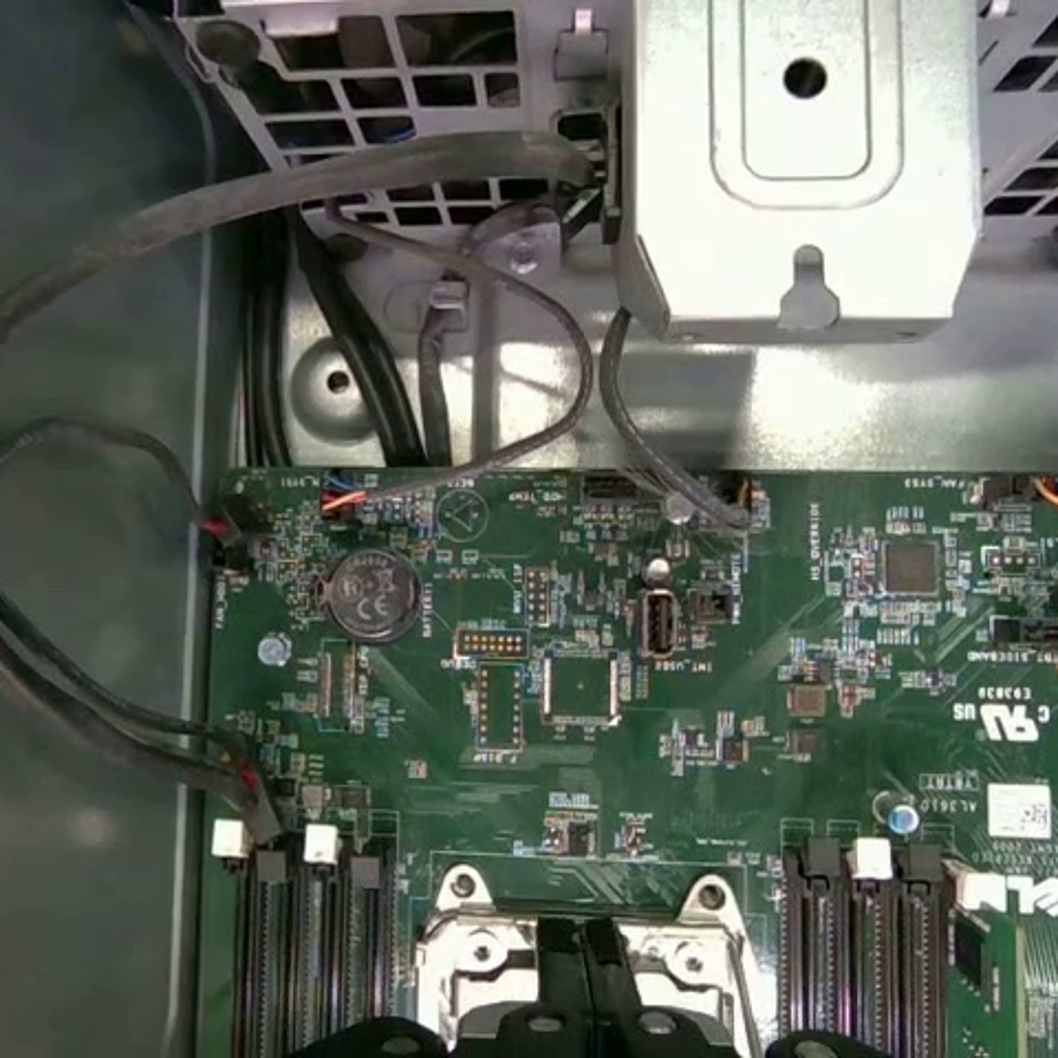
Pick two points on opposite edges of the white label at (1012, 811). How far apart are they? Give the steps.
Real size ≈ 1.3 cm
Edges: (988, 811), (1050, 811)
Apparent size = 1050 - 988 = 62 px
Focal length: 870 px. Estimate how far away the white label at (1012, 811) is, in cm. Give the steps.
Depth = focal length × real size / apparent size = 870 × 1.3 / 62 = 18.2 cm
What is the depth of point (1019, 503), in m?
0.20
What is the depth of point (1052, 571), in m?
0.19
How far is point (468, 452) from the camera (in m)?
0.22
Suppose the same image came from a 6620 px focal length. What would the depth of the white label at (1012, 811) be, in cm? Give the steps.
Depth = focal length × real size / apparent size = 6620 × 1.3 / 62 = 138.8 cm
